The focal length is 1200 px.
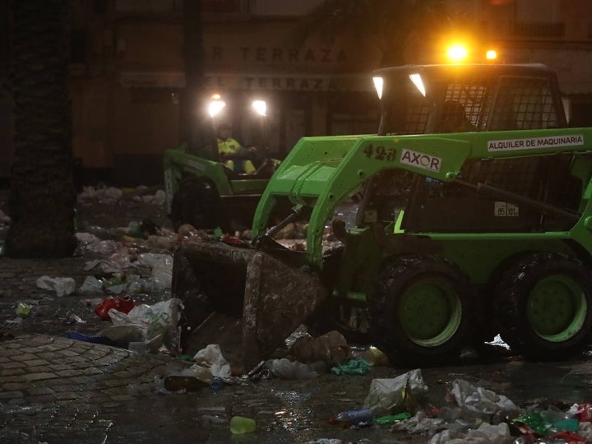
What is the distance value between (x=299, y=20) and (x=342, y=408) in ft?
83.0

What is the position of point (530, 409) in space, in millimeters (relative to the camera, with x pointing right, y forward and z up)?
(1276, 6500, -1022)

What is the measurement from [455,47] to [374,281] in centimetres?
463

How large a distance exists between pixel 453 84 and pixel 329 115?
2429 cm

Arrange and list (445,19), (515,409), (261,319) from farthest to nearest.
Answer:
(445,19)
(261,319)
(515,409)

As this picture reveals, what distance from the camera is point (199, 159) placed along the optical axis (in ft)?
58.3

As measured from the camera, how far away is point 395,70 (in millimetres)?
8820

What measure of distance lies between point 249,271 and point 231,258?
25.6 inches

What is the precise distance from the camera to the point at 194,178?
17.8 metres

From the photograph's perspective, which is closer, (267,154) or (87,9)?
(267,154)

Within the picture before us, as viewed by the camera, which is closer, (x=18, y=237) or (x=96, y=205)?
(x=18, y=237)

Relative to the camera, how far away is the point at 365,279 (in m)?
8.30

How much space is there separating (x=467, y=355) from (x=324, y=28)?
74.7ft

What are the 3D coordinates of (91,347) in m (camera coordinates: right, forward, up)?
(-1.39, 8.12, -0.85)

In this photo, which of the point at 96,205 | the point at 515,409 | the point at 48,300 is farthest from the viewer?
the point at 96,205

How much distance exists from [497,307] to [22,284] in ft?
17.8

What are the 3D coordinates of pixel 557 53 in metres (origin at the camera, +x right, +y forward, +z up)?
(6.91, 31.62, 4.47)

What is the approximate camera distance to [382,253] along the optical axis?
26.8 feet

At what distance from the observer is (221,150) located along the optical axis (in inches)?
771

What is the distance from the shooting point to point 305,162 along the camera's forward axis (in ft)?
29.1

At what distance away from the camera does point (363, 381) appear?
7.54 metres

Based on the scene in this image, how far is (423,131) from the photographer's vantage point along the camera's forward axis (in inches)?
345

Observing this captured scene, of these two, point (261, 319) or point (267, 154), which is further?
point (267, 154)
